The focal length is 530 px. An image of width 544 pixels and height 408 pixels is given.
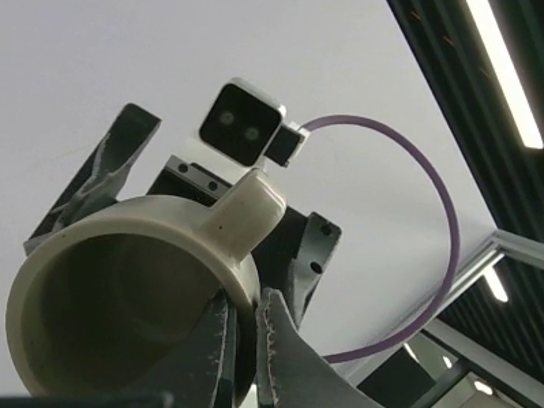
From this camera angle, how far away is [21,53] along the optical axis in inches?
25.42

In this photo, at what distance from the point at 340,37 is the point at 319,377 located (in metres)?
0.766

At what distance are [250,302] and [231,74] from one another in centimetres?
65.1

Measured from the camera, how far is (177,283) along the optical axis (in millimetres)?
175

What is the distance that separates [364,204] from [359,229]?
0.145 feet

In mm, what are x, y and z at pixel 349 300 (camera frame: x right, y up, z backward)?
(133, -167, -919)

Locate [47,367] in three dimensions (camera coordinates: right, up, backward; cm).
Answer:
(-6.4, -4.7, -14.6)

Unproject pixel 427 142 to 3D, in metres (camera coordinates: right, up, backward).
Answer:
(0.255, 0.100, -0.900)

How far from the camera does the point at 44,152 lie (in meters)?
0.681

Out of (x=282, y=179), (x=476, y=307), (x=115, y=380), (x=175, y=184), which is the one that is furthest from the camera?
(x=476, y=307)

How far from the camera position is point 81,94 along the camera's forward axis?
2.237 ft

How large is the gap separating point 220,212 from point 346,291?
2.632 ft

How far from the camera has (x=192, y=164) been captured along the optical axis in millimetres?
319

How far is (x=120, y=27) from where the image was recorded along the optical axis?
0.681 meters

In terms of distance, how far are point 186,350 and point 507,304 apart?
4490 mm

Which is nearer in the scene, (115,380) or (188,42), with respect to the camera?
(115,380)

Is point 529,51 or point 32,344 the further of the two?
point 529,51

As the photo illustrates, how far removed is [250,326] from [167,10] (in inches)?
26.03

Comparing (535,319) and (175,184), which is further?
(535,319)

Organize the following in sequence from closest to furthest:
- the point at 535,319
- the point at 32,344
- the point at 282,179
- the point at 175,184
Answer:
the point at 32,344 < the point at 175,184 < the point at 282,179 < the point at 535,319

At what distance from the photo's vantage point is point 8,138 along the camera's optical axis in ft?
2.173

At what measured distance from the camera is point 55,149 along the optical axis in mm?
685

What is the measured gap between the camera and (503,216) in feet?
10.845
